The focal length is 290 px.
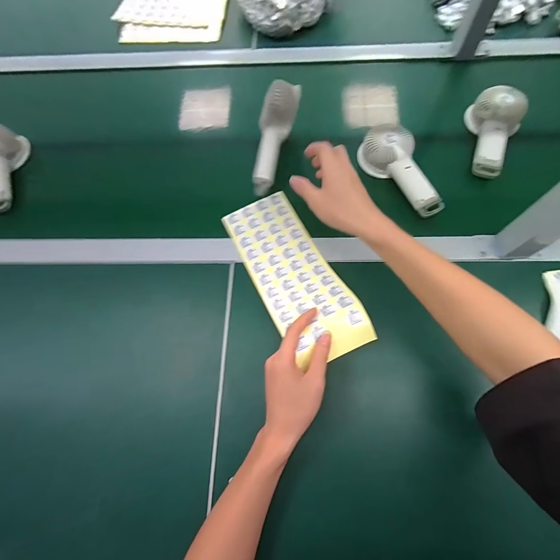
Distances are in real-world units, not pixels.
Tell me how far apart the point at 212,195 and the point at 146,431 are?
92.1 cm

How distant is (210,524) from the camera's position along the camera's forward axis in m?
0.313

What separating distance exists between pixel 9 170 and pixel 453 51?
33.98 inches

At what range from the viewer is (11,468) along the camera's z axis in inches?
30.94

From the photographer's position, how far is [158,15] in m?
0.673

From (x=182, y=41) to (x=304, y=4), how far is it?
26.4 centimetres

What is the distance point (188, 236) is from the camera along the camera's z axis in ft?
2.718

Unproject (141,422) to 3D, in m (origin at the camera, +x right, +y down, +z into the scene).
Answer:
(-0.524, 0.554, 1.129)

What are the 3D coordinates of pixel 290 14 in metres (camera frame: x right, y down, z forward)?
(0.026, -0.528, 0.605)

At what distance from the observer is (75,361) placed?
0.977 metres

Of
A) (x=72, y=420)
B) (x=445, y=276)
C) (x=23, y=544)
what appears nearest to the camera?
(x=445, y=276)

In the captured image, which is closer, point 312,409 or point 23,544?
point 312,409

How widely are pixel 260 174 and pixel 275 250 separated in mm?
126

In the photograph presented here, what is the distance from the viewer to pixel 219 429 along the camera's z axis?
1.264 feet

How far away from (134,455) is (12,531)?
0.339m

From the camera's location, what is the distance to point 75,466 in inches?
36.14

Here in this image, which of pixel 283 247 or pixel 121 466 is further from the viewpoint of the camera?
pixel 121 466

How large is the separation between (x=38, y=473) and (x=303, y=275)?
977 millimetres

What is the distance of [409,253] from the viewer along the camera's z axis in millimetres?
303

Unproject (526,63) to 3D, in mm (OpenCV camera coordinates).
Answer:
(510, -444, 580)

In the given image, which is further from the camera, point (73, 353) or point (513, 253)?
point (73, 353)

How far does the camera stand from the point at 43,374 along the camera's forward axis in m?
0.883

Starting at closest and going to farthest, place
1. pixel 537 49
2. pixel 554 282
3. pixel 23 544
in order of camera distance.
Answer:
pixel 554 282 < pixel 537 49 < pixel 23 544
